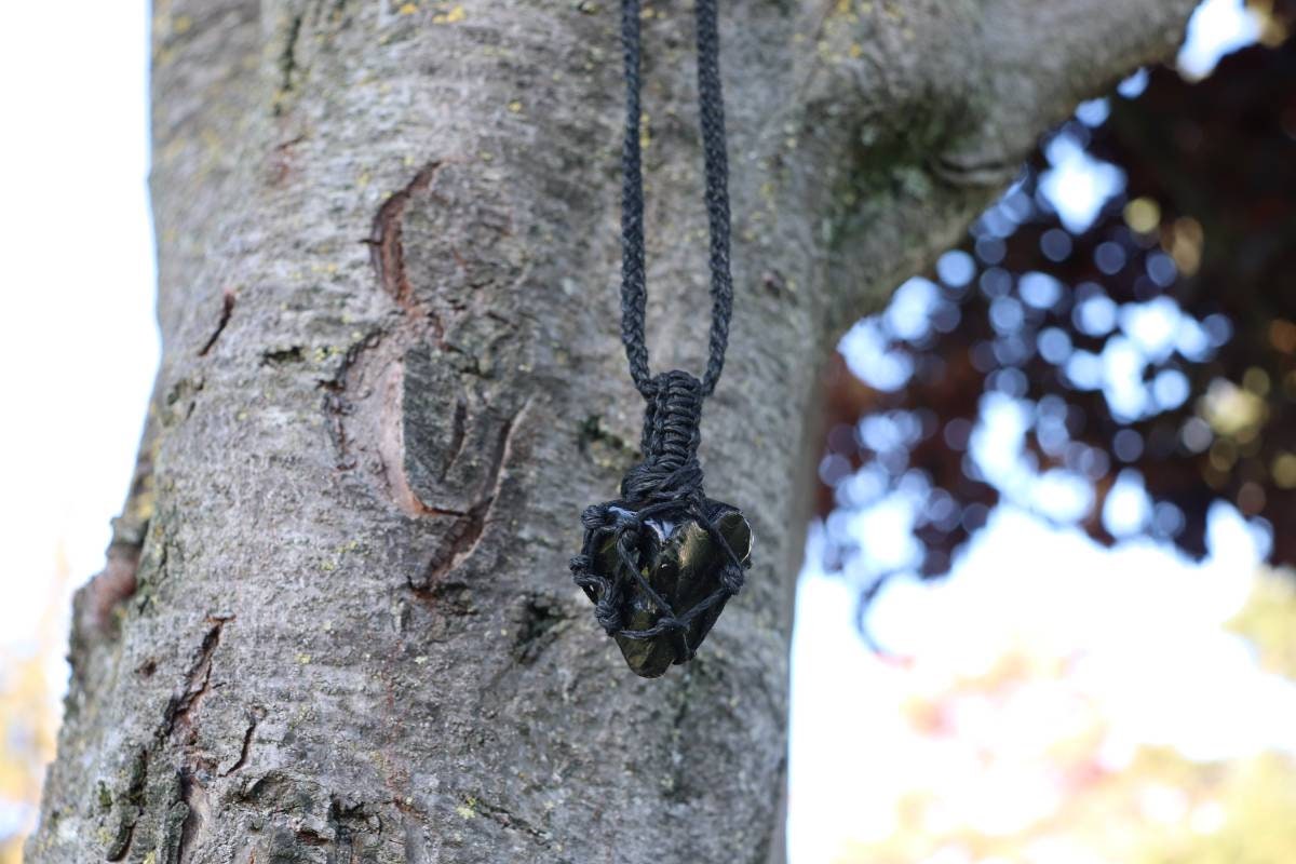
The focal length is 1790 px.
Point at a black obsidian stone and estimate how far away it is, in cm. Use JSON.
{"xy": [675, 584], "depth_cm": 32.0}
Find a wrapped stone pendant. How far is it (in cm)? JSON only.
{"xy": [662, 543], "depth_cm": 32.0}
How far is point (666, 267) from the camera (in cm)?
39.6
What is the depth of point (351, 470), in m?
0.35
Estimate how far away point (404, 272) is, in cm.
37.2
